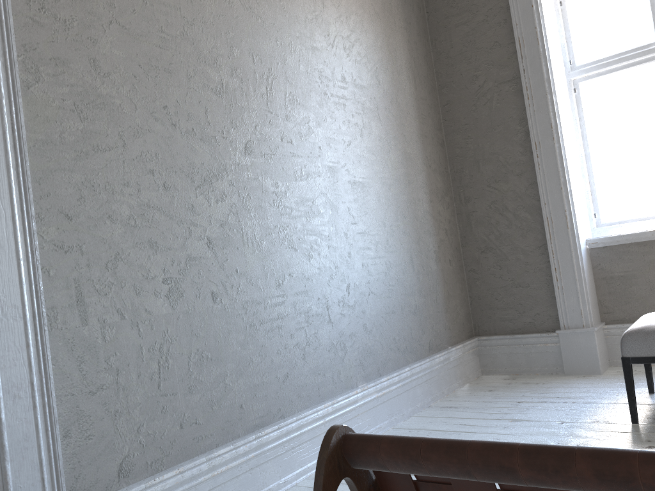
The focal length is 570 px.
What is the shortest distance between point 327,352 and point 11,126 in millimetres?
1706

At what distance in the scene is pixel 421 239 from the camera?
12.6ft

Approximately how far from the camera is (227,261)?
7.88 feet

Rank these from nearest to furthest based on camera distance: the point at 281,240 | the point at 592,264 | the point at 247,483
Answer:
the point at 247,483, the point at 281,240, the point at 592,264

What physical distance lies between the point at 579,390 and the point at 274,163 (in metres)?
2.27

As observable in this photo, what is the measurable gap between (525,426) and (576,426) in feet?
0.80

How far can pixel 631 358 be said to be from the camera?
268 centimetres

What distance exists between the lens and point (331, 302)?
116 inches

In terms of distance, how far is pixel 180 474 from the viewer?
2.03 metres

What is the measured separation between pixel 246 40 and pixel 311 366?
1.59 meters

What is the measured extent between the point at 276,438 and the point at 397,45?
9.12 feet

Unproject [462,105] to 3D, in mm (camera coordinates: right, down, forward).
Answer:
(837, -1061, 4280)

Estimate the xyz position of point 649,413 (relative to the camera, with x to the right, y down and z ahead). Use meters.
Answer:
(1.48, 0.83, 2.81)

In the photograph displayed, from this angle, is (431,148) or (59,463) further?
(431,148)

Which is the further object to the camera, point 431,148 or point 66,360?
point 431,148

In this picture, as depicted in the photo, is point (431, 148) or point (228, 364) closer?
point (228, 364)

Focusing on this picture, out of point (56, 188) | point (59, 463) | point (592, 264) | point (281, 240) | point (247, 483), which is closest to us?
point (59, 463)

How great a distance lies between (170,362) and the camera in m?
2.10

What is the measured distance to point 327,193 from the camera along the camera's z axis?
10.0 ft

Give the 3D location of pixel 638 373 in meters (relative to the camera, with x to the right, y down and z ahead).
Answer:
(1.84, 0.82, 3.64)

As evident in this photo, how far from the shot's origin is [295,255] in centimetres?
277

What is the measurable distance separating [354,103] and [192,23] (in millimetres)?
1189

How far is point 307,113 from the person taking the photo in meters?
3.01
